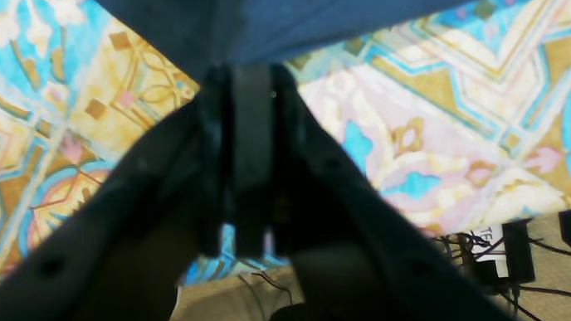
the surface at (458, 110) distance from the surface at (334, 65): 53 mm.
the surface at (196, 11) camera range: 179 mm.
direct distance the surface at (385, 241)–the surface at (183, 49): 140 mm.
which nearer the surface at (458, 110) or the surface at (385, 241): The surface at (385, 241).
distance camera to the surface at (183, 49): 184 mm.
